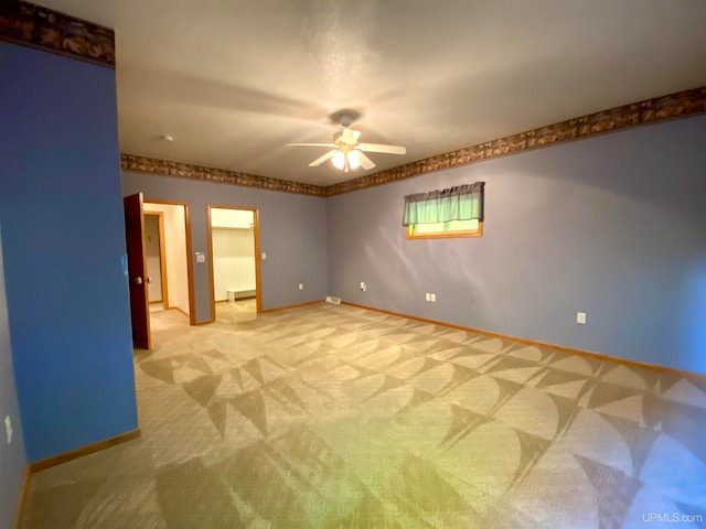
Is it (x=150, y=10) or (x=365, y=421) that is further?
(x=365, y=421)

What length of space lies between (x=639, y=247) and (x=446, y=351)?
219 centimetres

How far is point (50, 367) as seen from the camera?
1732mm

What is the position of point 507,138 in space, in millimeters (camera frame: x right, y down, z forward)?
(1934, -1576, 3689)

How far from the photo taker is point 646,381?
106 inches

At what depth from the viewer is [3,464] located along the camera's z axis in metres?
1.30

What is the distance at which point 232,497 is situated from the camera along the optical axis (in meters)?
1.53

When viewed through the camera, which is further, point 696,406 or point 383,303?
point 383,303

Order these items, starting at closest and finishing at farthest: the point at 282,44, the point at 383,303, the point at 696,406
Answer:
the point at 282,44
the point at 696,406
the point at 383,303

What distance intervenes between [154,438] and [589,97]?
449 centimetres

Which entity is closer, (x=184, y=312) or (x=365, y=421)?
(x=365, y=421)

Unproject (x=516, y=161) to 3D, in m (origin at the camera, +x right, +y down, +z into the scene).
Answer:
(2.04, -1.28, 3.68)

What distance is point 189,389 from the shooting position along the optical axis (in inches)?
104

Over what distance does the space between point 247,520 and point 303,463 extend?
42cm

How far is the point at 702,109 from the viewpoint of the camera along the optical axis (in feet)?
8.43

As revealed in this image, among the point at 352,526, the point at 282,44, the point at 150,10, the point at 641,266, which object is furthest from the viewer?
the point at 641,266

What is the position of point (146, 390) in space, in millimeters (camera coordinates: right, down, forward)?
(-1849, 1129, 2643)

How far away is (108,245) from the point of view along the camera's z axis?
6.15 feet

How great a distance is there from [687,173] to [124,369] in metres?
4.86

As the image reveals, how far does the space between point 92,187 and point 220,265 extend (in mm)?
5373

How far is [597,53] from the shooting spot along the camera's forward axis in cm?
205

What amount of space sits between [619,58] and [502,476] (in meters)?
2.91

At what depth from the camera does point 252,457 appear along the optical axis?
1.81 m
